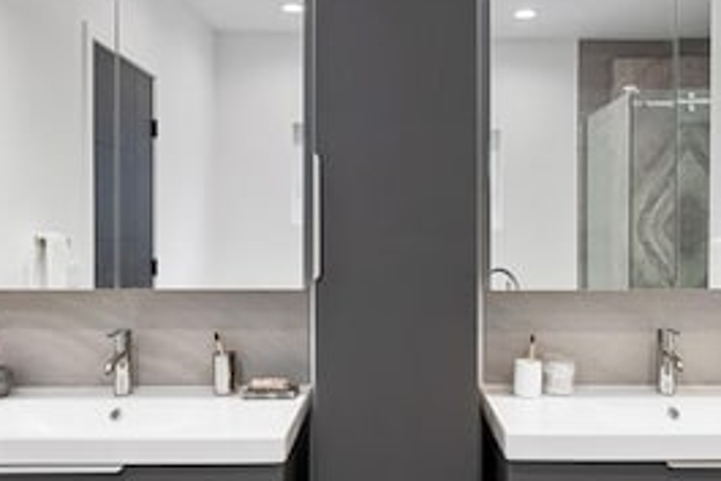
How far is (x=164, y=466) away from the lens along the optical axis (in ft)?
5.57

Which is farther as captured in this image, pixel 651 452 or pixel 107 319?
pixel 107 319

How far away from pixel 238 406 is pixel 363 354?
0.40 metres

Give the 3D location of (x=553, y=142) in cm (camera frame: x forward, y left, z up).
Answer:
(205, -52, 26)

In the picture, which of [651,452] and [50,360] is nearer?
[651,452]

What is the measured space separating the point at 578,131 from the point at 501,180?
24 centimetres

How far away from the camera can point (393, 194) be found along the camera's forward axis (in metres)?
1.86

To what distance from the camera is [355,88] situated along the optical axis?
1.86 metres

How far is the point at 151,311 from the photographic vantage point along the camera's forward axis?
2.25 meters

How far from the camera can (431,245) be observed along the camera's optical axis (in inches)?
73.1

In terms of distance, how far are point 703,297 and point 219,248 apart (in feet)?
4.52

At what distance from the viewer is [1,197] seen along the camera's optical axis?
83.2 inches

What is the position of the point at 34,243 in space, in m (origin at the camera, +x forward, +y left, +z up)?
(2.10, 0.86, -0.01)

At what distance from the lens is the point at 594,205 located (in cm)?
204

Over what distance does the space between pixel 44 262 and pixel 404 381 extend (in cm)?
101

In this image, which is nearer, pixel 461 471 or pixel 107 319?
pixel 461 471

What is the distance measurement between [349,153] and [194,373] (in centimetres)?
83

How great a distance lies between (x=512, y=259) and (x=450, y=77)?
0.54m

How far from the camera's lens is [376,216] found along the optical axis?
6.13 feet

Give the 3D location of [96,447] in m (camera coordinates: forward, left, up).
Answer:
(1.69, 0.56, -0.44)

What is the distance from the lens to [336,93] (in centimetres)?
186
